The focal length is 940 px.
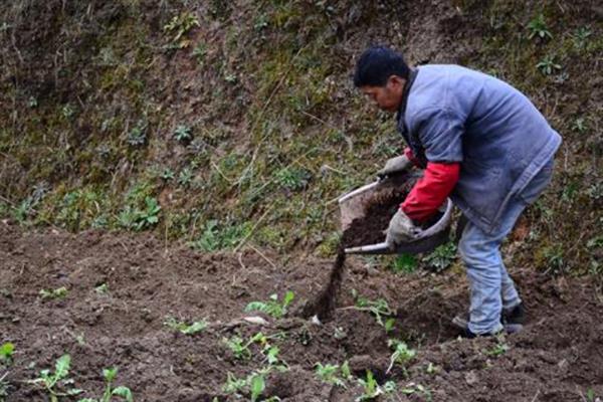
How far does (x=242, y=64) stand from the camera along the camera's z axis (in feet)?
27.2

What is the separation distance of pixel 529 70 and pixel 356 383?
3.44 meters

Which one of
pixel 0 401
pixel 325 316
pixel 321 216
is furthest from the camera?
pixel 321 216

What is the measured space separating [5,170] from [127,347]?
4.82 meters

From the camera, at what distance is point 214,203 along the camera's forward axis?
7.71 meters

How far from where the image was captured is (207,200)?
774 centimetres

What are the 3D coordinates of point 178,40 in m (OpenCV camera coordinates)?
(-1.14, -1.49, 8.72)

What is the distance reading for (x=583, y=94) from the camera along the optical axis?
670cm

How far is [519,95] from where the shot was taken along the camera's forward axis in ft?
16.9

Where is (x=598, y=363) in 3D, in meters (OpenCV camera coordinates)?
(1.56, 0.85, 4.93)

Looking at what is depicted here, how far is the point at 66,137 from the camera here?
350 inches

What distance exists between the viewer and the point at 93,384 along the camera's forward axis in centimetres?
435

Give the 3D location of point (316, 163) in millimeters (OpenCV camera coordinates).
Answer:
(116, -301, 7492)

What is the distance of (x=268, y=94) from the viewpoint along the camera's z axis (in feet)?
26.4

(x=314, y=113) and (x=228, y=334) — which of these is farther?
(x=314, y=113)

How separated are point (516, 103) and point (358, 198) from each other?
119cm

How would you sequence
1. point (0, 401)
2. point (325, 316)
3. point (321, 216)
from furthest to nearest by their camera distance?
point (321, 216)
point (325, 316)
point (0, 401)

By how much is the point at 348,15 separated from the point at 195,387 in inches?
173

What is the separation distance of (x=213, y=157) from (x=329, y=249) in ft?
5.20

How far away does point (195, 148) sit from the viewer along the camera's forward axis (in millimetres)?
8070

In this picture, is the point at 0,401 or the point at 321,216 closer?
the point at 0,401

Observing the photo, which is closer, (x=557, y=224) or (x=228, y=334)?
(x=228, y=334)

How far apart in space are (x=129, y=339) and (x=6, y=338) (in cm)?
62
